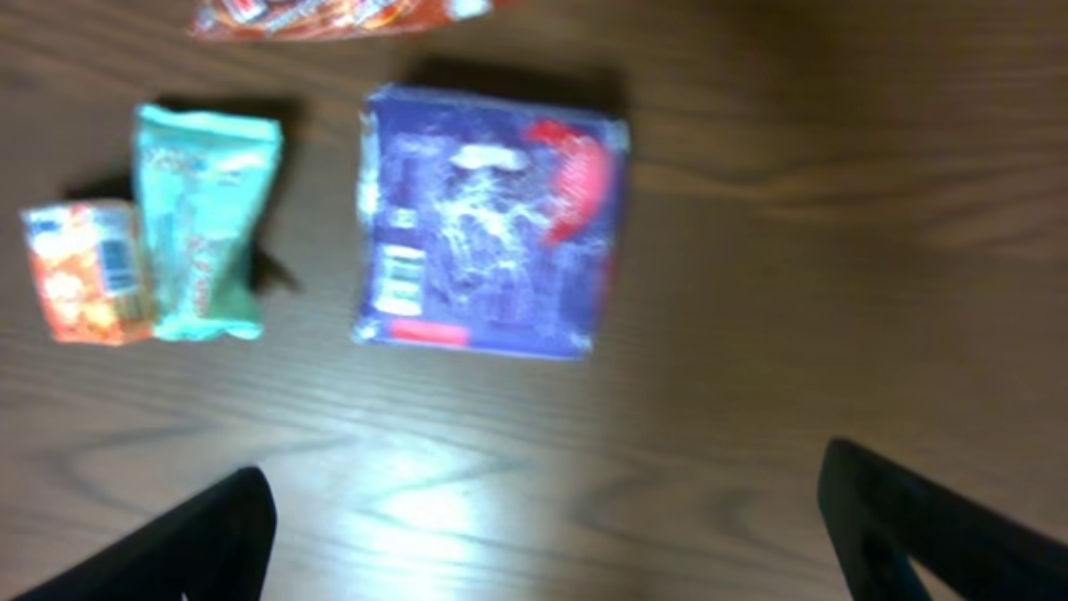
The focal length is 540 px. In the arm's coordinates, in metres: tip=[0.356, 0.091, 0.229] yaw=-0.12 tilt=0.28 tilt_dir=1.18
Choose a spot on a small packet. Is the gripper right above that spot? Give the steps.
Small packet: pixel (87, 264)
Where the gripper would land: (502, 313)
Error right in the picture ≈ -0.211 m
Error up in the picture ≈ 0.021 m
Picture right, in the arm's axes = (cos(yaw), sin(yaw)) = (cos(-0.12), sin(-0.12)) = (0.993, -0.120)
Picture up, in the arm's axes = (-sin(yaw), cos(yaw)) = (0.120, 0.993)
Move = error right × picture right + error up × picture up = -0.211 × (0.993, -0.120) + 0.021 × (0.120, 0.993) = (-0.207, 0.046) m
Goal = tip + move = (0.356, 0.091) + (-0.207, 0.046) = (0.149, 0.137) m
Distance to move = √((-0.207)² + 0.046²) = 0.212 m
Lined up (within 0.02 m)? 0.212 ≥ 0.02, so no
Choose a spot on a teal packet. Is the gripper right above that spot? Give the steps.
Teal packet: pixel (209, 152)
Where the gripper would land: (502, 313)
Error right in the picture ≈ -0.148 m
Error up in the picture ≈ 0.078 m
Picture right, in the arm's axes = (cos(yaw), sin(yaw)) = (cos(-0.12), sin(-0.12)) = (0.993, -0.120)
Picture up, in the arm's axes = (-sin(yaw), cos(yaw)) = (0.120, 0.993)
Move = error right × picture right + error up × picture up = -0.148 × (0.993, -0.120) + 0.078 × (0.120, 0.993) = (-0.138, 0.095) m
Goal = tip + move = (0.356, 0.091) + (-0.138, 0.095) = (0.218, 0.186) m
Distance to move = √((-0.138)² + 0.095²) = 0.168 m
Lined up (within 0.02 m)? 0.168 ≥ 0.02, so no
